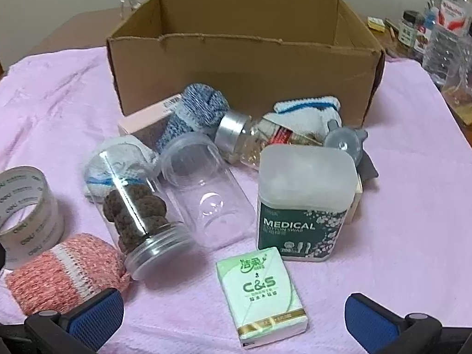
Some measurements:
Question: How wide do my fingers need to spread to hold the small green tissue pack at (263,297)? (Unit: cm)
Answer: 4.7 centimetres

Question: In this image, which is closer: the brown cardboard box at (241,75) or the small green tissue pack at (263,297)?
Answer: the small green tissue pack

